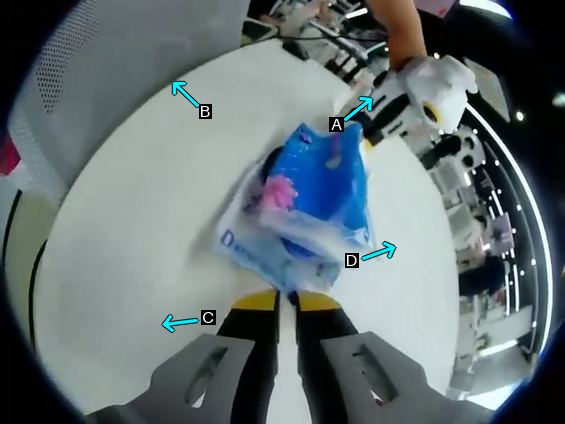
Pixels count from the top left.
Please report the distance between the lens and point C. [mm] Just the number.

87

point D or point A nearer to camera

point A

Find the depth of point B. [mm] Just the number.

166

